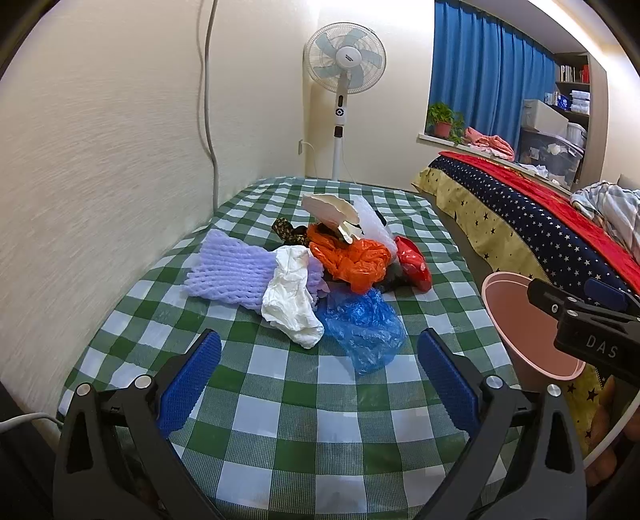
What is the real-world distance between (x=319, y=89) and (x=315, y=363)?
1649 mm

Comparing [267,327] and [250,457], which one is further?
[267,327]

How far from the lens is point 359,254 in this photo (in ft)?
0.915

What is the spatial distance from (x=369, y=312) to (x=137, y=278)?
297 millimetres

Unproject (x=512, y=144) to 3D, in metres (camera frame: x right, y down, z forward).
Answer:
(1.995, -1.214, 1.761)

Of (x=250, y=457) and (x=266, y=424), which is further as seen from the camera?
(x=266, y=424)

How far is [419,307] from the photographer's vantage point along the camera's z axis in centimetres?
27.9

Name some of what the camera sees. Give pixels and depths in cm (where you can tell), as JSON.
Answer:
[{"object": "cable", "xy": [206, 100]}, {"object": "green-checked table", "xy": [280, 400], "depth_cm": 17.1}, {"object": "white foam tray", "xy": [330, 208], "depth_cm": 28.9}]

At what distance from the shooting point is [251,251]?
26.7 centimetres

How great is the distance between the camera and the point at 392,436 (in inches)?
5.81

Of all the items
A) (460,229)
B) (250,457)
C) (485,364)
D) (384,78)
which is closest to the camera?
(250,457)

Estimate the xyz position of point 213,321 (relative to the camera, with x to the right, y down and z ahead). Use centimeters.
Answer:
(-11.0, 6.2, 23.1)

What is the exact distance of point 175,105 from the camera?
264mm

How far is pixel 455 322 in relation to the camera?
0.255m

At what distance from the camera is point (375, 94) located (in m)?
1.298

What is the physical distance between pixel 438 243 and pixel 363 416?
347 mm

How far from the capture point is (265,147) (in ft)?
2.375

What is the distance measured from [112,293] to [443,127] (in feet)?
6.885
